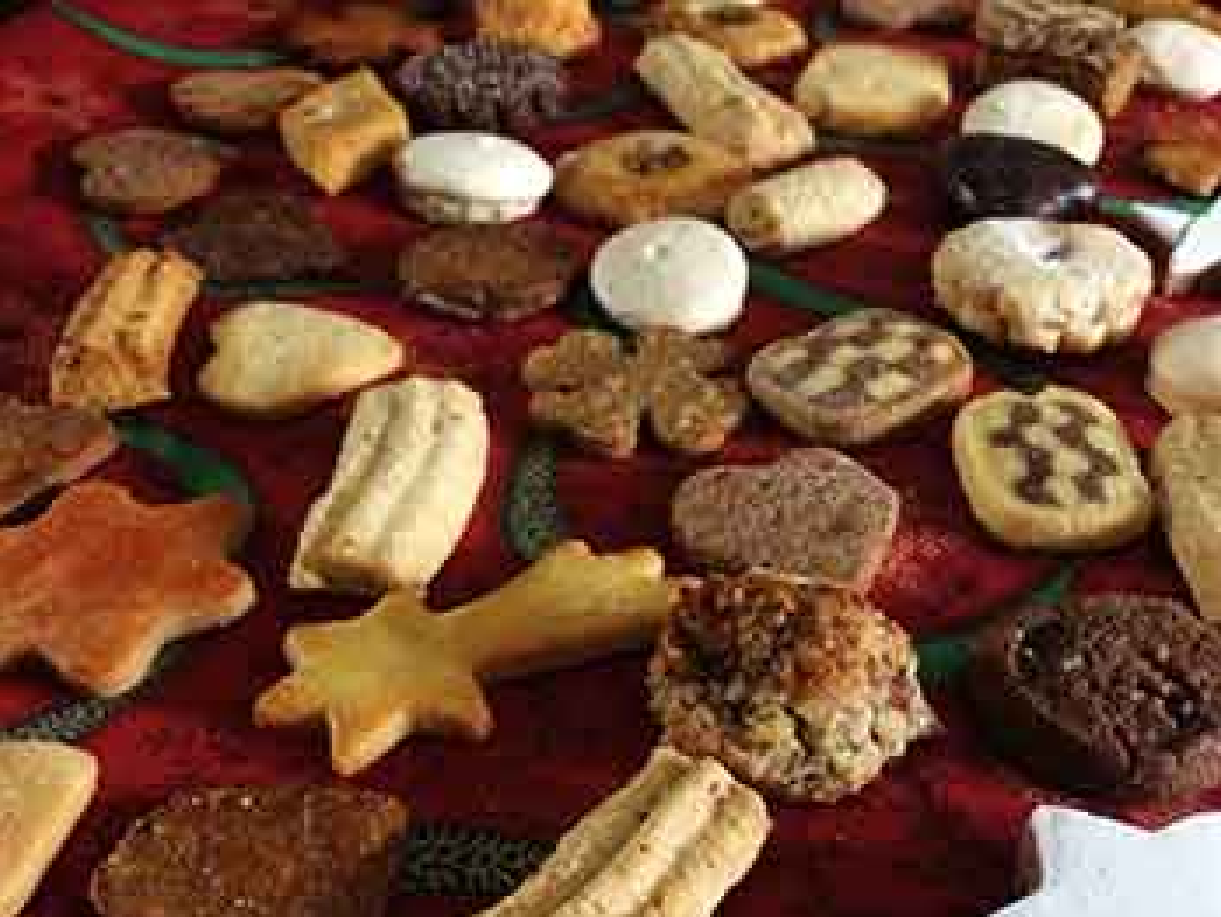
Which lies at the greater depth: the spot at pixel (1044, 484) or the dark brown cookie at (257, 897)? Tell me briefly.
It would be the spot at pixel (1044, 484).
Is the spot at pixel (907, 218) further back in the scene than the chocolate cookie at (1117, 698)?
Yep.
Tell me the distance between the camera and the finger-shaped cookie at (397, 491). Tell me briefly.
Its depth is about 436 mm.
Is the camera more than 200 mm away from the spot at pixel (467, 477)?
Yep.
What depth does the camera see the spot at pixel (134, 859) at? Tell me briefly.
I'd estimate 378 mm.
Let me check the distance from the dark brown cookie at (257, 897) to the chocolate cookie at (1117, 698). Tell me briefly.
Close to 129 mm.
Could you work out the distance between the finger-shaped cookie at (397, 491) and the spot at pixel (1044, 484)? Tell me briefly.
I get 107 mm.
